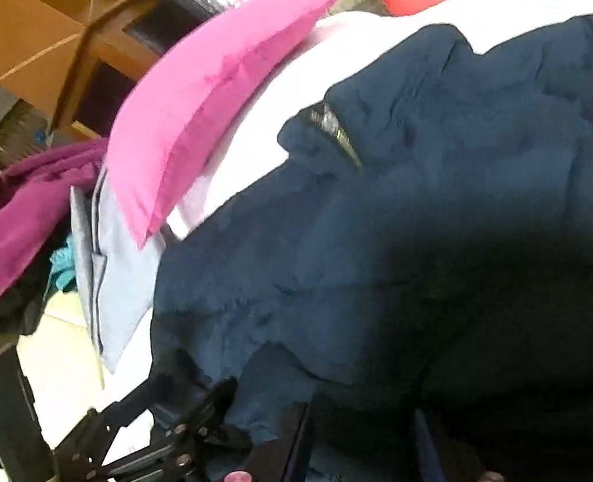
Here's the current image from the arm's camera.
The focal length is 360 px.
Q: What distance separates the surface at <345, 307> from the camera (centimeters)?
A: The camera is 13.7cm from the surface at <345, 307>.
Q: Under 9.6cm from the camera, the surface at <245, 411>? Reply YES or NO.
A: NO
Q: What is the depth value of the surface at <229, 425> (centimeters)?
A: 17.1cm.
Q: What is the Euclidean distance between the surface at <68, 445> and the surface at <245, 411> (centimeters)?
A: Roughly 14.5cm.
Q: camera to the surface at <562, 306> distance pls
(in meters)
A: Its depth is about 0.084m.
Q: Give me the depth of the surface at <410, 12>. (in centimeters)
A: The surface at <410, 12> sits about 43.3cm away.
